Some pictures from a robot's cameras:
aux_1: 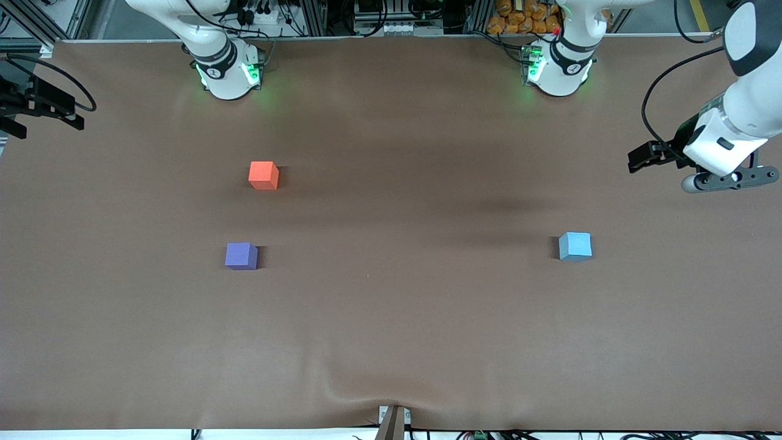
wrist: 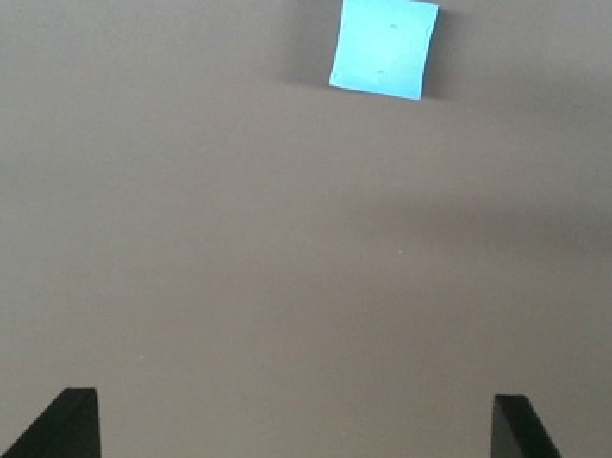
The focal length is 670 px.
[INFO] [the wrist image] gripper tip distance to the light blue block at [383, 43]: 30.2cm
